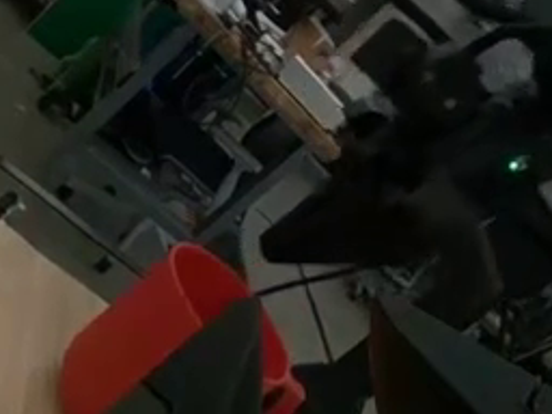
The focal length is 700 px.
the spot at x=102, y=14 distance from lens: 3.51 meters
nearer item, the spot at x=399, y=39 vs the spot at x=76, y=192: The spot at x=399, y=39
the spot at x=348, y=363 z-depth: 0.60 meters
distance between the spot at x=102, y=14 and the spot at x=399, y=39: 3.41 meters
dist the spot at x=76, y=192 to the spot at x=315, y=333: 1.59 meters
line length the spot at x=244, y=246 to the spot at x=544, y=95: 3.21 meters
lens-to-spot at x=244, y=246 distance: 3.51 meters
